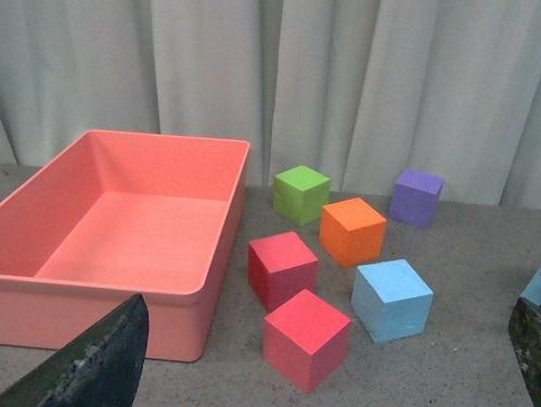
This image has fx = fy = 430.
### Looking at this photo, would you say point (376, 379) is nearer to the camera than point (420, 153)? Yes or no?
yes

### Identify the one closer to the camera: point (540, 216) or point (242, 344).
point (242, 344)

### Is point (453, 0) at less than 100 centimetres from the camera? Yes or no?
yes

### Which is the far one, point (427, 322) or point (87, 237)?
point (87, 237)

### Could you work out the distance between point (242, 344) and point (420, 153)?
around 43.9 centimetres

### Distance of point (376, 379) relative to point (87, 237)?
around 41.7 centimetres

